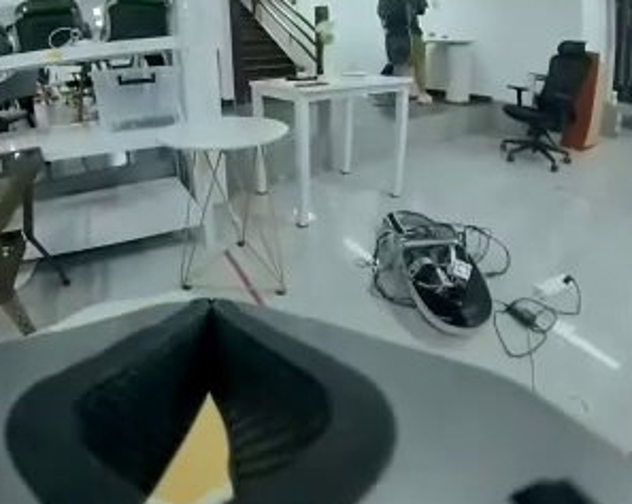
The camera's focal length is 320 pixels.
The distance from the camera to the spot at (418, 69) exceeds that to the spot at (307, 222) by 185 cm.
The distance from the camera to the spot at (413, 1) exceeds that to the spot at (350, 252) by 135 cm.
The distance from the camera to the spot at (460, 111) exceeds that to the spot at (239, 192) by 135 cm.
Measured from the camera, the spot at (418, 222) is 182 cm away.
